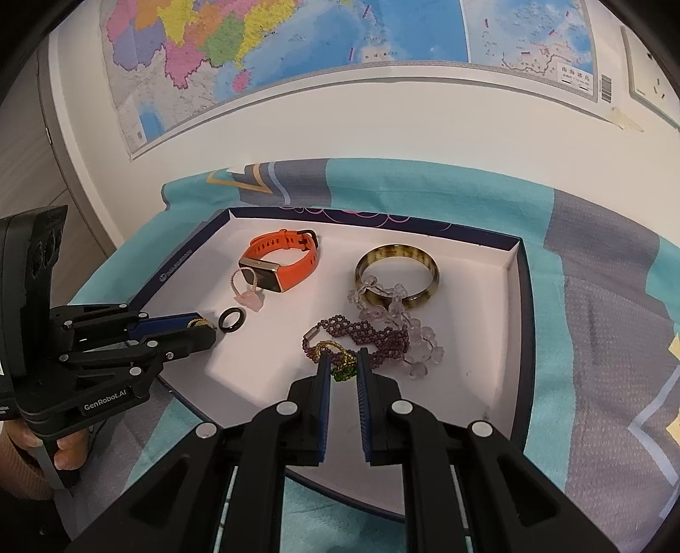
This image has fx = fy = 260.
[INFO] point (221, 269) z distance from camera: 237 mm
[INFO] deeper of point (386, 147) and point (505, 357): Point (386, 147)
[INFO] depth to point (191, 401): 145 mm
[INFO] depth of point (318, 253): 224 mm
